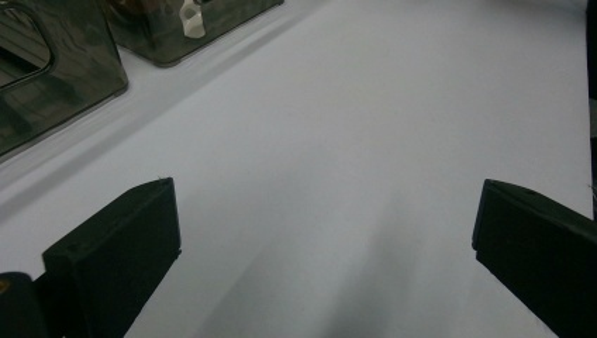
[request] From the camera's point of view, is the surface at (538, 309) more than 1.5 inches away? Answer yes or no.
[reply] yes
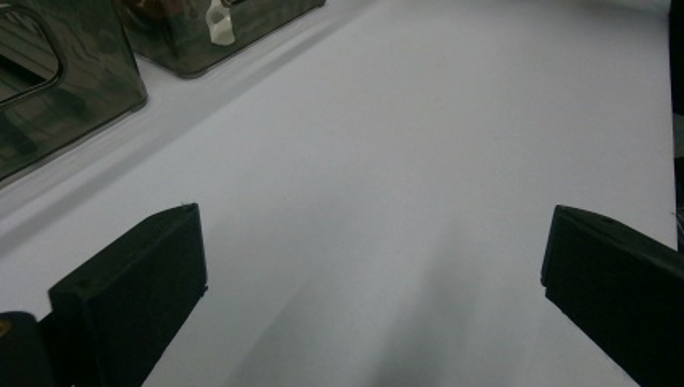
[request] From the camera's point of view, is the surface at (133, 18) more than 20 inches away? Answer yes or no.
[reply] no
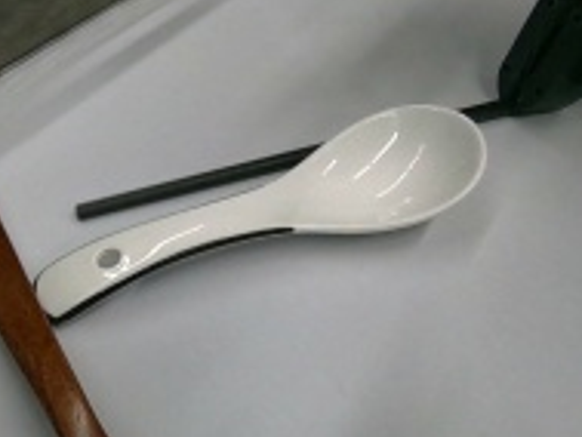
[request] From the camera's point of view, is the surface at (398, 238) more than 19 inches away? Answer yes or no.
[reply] no
